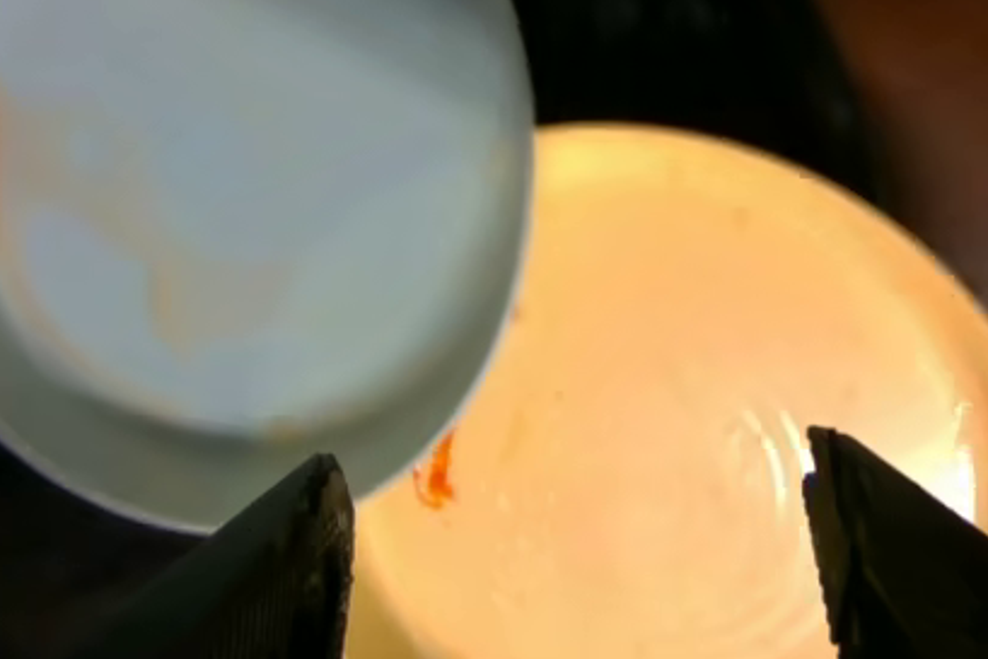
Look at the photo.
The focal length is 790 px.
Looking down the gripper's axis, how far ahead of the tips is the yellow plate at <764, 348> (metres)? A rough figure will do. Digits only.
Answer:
0.09
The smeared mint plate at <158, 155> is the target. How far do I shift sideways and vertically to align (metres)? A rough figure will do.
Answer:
0.10 left / 0.00 up
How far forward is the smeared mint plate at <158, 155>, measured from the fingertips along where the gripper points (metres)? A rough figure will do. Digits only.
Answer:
0.12
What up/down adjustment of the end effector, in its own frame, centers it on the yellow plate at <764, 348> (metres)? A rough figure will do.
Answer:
0.04 down
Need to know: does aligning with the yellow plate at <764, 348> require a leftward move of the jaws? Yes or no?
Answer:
No
